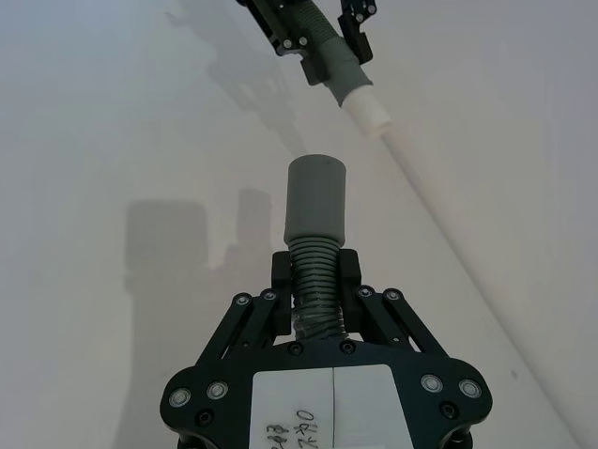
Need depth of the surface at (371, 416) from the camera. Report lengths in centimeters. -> 10.1 cm
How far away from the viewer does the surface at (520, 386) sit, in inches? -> 14.8 in
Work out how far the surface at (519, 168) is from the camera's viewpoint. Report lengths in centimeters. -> 40.4 cm
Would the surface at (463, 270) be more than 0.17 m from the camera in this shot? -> yes
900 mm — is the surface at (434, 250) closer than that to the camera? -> yes
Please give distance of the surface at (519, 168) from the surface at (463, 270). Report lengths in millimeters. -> 129 mm
